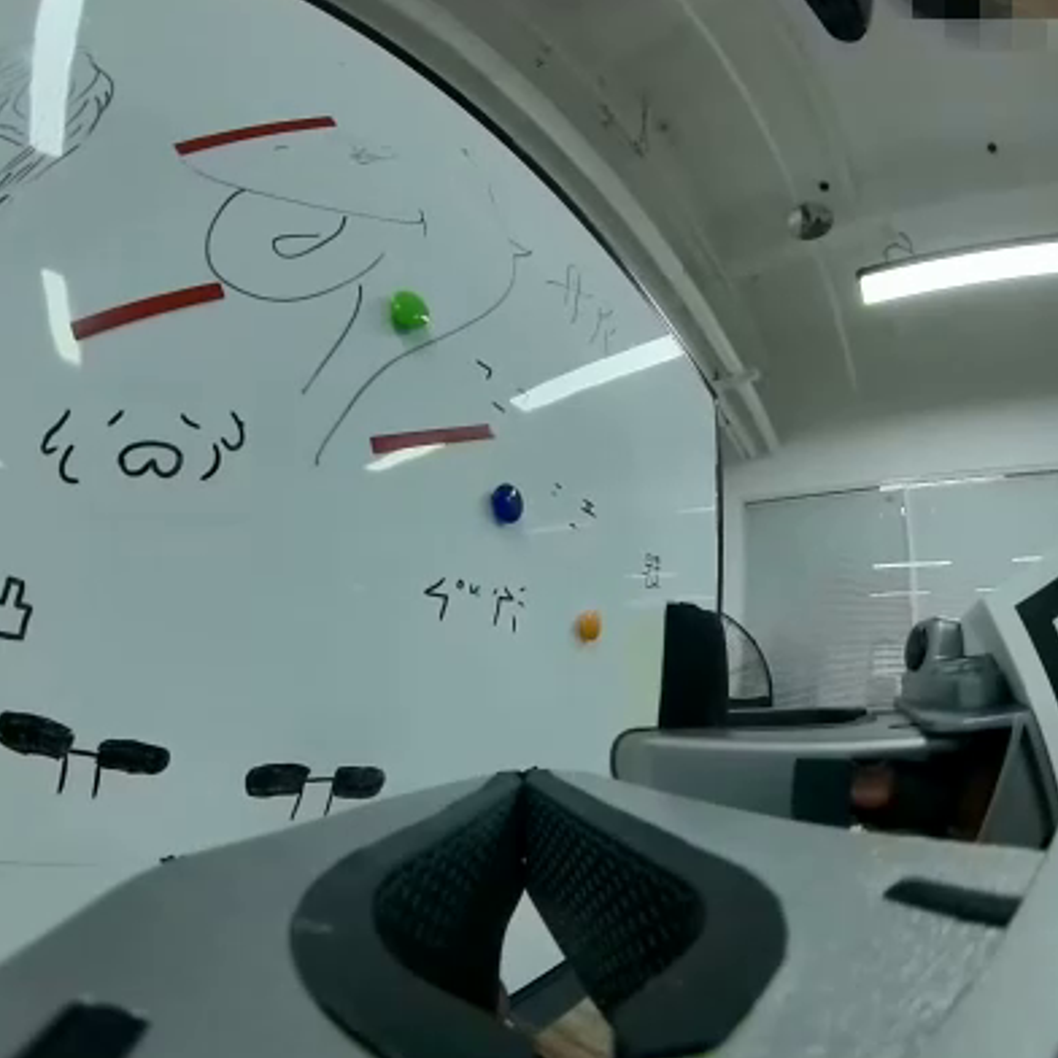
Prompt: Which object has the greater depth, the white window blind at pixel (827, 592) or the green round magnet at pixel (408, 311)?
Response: the white window blind

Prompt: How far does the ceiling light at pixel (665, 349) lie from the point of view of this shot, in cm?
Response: 57.6 centimetres

